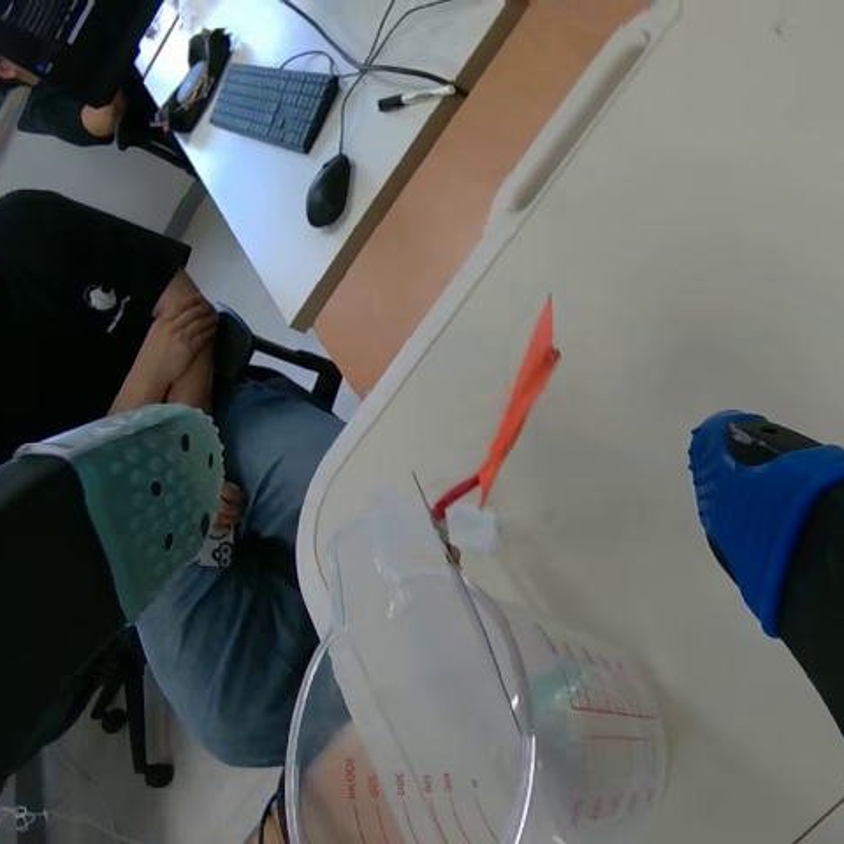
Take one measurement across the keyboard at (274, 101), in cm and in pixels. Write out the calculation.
Real size ≈ 11.5 cm
Edges: (263, 139), (284, 70)
Size in the image = √((284 − 263)² + (139 − 70)²) = 72 px
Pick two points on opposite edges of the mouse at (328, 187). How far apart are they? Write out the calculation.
Real size ≈ 9.1 cm
Edges: (321, 226), (335, 157)
Size in the image = √((335 − 321)² + (226 − 157)²) = 70 px
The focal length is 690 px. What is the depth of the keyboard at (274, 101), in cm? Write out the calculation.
Depth = focal length × real size ÷ size in the image = 690 × 11.5 ÷ 72 = 110.2 cm
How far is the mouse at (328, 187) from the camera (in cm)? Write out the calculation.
Depth = focal length × real size ÷ size in the image = 690 × 9.1 ÷ 70 = 89.7 cm
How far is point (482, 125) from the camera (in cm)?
74.1
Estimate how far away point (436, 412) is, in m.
0.33
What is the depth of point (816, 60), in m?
0.26
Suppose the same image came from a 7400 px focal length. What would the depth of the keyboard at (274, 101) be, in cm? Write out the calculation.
Depth = focal length × real size ÷ size in the image = 7400 × 11.5 ÷ 72 = 1181.9 cm
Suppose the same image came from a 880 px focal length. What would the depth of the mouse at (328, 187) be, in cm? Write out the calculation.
Depth = focal length × real size ÷ size in the image = 880 × 9.1 ÷ 70 = 114.4 cm
